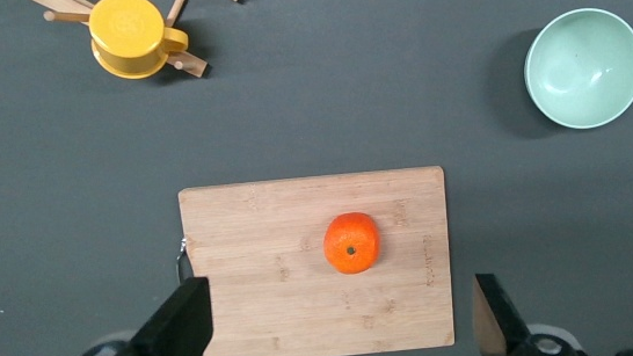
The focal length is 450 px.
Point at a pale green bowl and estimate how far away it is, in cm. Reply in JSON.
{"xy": [583, 71], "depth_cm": 55.0}
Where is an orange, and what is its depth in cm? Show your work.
Position in the image: (351, 242)
Edge pixels: (351, 212), (351, 273)
Apparent span = 273 - 212 = 61 px
Real span ~ 7.0 cm
Distance from the camera = focal length * real span / apparent span = 450 * 7.0 / 61 = 51.6 cm
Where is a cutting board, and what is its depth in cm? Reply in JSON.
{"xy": [282, 304], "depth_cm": 58.0}
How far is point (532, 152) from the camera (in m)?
0.570
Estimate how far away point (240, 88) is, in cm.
55.5
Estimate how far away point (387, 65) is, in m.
0.554
